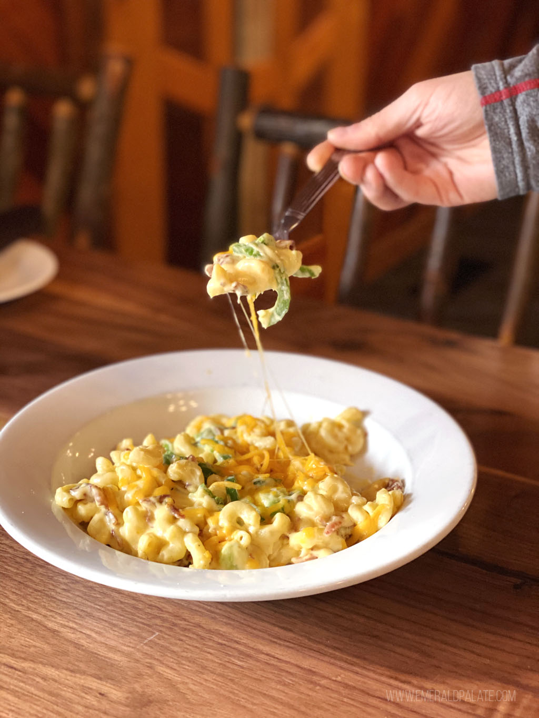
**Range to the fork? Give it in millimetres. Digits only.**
673

